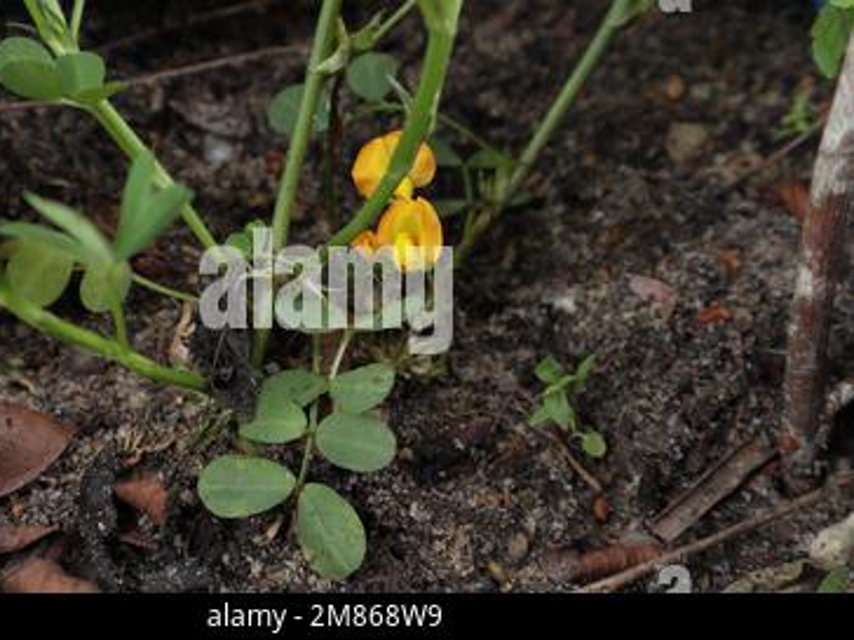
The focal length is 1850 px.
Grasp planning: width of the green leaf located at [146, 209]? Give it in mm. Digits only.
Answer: 15
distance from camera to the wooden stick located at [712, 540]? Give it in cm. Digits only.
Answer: 62.0
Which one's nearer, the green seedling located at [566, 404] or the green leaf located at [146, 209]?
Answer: green leaf
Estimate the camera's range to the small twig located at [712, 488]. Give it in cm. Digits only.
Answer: 63.6
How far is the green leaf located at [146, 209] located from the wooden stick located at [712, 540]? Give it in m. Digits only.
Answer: 0.236
